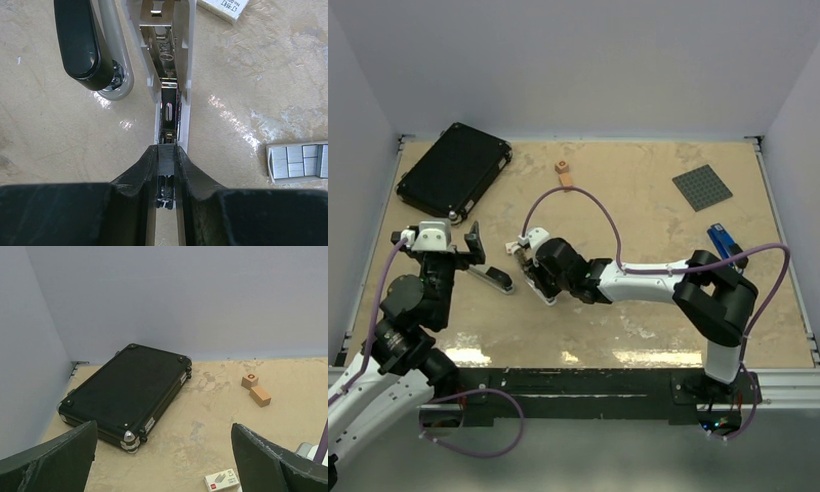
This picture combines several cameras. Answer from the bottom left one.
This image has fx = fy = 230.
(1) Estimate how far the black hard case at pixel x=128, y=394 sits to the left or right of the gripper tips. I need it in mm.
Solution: 97 millimeters to the left
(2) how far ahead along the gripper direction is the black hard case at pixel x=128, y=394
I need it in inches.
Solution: roughly 10.1 inches
